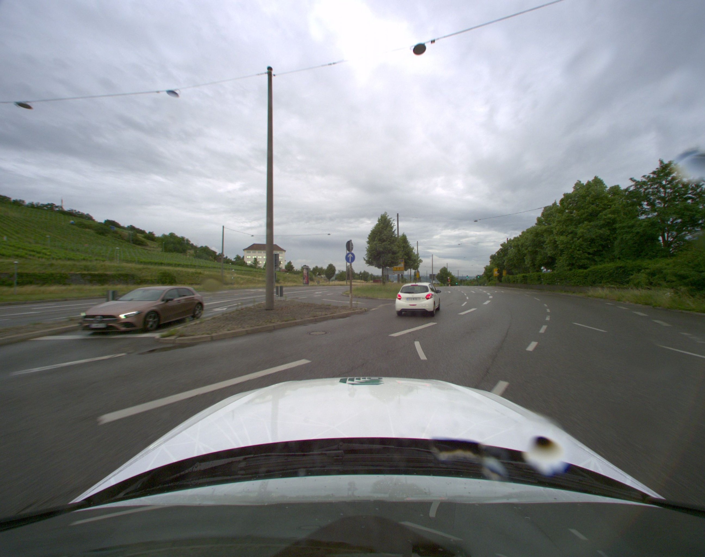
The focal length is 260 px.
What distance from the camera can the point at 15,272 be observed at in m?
40.0

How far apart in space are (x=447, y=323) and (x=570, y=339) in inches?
140

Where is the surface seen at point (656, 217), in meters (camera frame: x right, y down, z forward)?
(24.14, -4.74, 21.30)

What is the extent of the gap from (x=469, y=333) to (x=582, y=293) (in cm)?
2549

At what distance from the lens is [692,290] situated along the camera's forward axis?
12.7 m

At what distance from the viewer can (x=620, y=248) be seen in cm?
2493

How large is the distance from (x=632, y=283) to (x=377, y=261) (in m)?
23.6

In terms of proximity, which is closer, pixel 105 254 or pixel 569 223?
pixel 569 223

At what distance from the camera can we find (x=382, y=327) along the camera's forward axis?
875cm

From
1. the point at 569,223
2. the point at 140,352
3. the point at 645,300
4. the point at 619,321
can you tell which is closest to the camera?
the point at 140,352

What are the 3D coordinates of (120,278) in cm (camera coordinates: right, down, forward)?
(-4462, 30, 4963)

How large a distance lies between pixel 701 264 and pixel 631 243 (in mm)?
19559

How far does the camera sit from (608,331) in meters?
7.73

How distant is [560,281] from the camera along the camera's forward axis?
3267 cm

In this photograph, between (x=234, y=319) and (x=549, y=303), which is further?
(x=549, y=303)

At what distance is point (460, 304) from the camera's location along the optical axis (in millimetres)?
16990

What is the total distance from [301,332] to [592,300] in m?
22.2

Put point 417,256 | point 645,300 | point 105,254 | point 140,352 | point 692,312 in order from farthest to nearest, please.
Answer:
point 105,254, point 417,256, point 645,300, point 692,312, point 140,352

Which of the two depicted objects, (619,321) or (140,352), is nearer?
(140,352)

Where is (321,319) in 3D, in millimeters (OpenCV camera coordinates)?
(-1466, 1719, 10839)

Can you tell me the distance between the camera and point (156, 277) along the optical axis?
5562 cm

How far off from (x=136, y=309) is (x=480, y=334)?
1047 cm

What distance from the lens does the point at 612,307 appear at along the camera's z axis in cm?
1435
